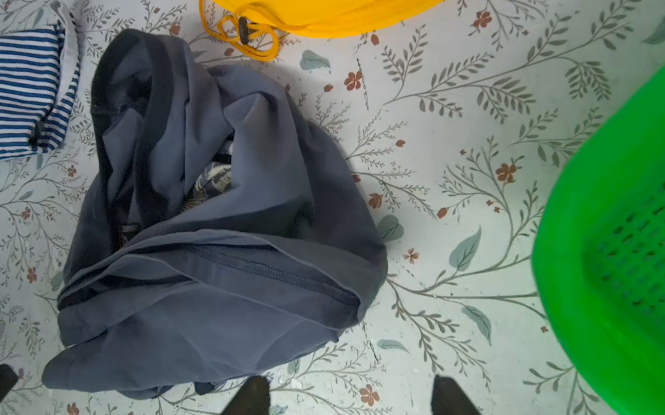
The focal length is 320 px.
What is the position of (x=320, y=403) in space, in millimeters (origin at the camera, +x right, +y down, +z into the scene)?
(-8, 144, 252)

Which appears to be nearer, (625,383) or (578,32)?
(625,383)

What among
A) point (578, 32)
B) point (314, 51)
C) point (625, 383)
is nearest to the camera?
point (625, 383)

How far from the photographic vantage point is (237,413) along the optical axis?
0.254 ft

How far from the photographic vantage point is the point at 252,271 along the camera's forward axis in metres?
0.22

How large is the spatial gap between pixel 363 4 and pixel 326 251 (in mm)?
200

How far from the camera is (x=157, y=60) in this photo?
27.6 centimetres

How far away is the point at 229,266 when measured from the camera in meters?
0.23

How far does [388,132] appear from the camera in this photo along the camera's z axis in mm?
260

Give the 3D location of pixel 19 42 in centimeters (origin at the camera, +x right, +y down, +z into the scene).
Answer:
(-38.8, -19.3, 42.8)

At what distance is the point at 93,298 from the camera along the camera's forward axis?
279 mm

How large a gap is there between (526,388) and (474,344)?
3.8 centimetres

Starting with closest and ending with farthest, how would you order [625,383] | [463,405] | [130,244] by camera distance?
[463,405]
[625,383]
[130,244]

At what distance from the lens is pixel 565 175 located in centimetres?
13.1

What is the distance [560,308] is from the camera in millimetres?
126

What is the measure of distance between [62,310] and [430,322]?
0.998ft

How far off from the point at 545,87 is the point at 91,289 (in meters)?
0.39

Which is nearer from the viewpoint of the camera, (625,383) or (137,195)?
(625,383)

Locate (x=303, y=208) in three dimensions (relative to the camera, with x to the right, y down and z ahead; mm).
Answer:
(-21, 1, 253)

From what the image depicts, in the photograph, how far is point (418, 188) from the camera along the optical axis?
0.24 metres

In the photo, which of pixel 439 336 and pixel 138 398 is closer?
pixel 439 336

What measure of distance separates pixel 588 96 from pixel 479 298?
0.15 m

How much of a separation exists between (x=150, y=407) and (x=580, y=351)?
14.00 inches
